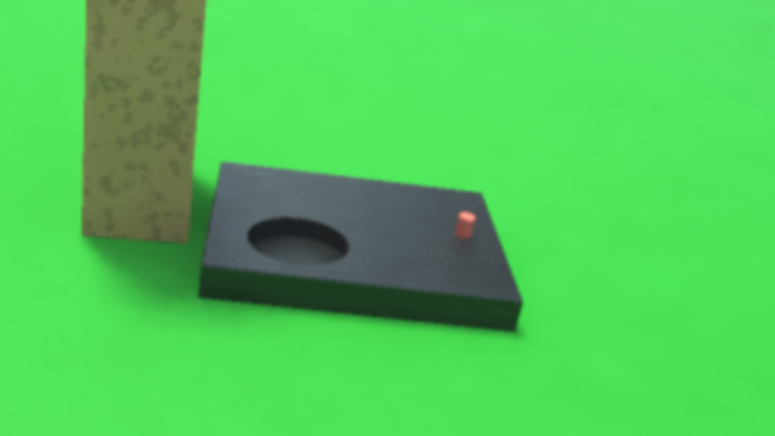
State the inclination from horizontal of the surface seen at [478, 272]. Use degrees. 0
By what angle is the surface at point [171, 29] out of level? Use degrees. 90
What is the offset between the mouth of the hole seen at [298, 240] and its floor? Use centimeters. 0.6
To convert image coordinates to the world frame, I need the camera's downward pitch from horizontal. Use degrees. 25
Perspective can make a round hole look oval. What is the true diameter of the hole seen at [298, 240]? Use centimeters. 3.1
